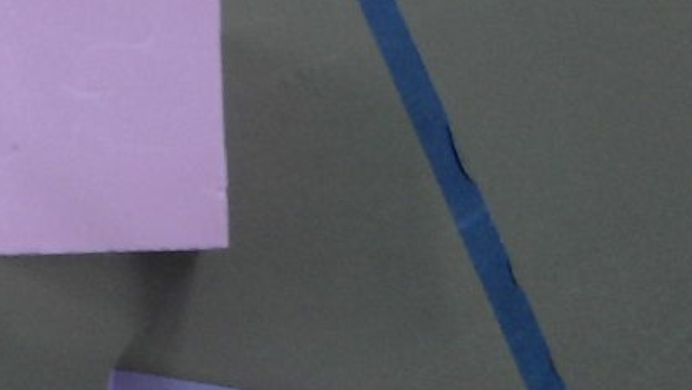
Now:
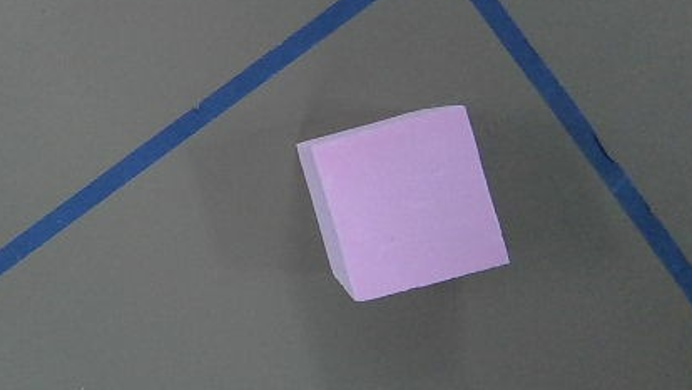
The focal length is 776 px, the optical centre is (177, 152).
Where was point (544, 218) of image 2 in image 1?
[344, 245]
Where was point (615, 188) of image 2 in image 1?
[466, 224]
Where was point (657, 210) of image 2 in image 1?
[524, 276]
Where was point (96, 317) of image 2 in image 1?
out of view
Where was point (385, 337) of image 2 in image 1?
[37, 386]
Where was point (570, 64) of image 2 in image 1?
[433, 15]
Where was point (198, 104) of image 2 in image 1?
out of view
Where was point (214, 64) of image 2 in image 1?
out of view
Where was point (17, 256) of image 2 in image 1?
out of view
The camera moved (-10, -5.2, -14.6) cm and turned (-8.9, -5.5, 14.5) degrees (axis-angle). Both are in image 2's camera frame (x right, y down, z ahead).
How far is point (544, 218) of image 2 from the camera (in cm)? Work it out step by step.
Same point in image 1: (344, 245)
Lens distortion: small
With the camera's turn undone = (344, 245) rotated by (8.9, 5.5, -14.5) degrees = (426, 71)
Disparity in y = 71 − 218 = -147 px
Pixels from centre = 71 − 152 = -81 px
Depth = (focal length × move down − pixels from centre × move ahead) ÷ disparity = (776 × (-5.2) − (-81) × (-14.6)) ÷ (-147) = (-4035.2 − 1182.6) ÷ (-147) = -5217.8 ÷ (-147) = 35.5 cm
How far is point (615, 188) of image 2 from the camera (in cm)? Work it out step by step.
Same point in image 1: (466, 224)
Lens distortion: small
With the camera's turn undone = (466, 224) rotated by (8.9, 5.5, -14.5) degrees = (549, 17)
Disparity in y = 17 − 188 = -171 px
Pixels from centre = 17 − 152 = -135 px
Depth = (focal length × move down − pixels from centre × move ahead) ÷ disparity = (776 × (-5.2) − (-135) × (-14.6)) ÷ (-171) = (-4035.2 − 1971) ÷ (-171) = -6006.2 ÷ (-171) = 35.1 cm
